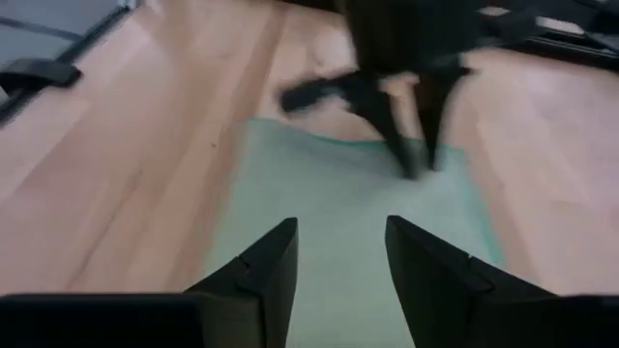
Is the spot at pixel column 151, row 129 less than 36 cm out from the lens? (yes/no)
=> yes
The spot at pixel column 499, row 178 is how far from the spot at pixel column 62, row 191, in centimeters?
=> 35 cm
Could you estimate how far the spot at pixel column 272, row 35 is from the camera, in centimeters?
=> 40 cm
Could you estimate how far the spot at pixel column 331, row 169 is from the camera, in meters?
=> 0.26 m
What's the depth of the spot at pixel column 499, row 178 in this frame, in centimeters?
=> 29 cm
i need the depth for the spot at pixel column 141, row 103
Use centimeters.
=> 28 cm
